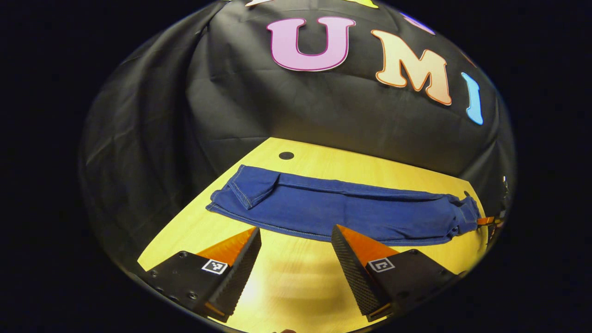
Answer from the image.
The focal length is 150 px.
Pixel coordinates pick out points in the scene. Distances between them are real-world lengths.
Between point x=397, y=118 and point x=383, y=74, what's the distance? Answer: 7.0 in
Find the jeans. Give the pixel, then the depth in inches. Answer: x=342, y=211, 13.3 in
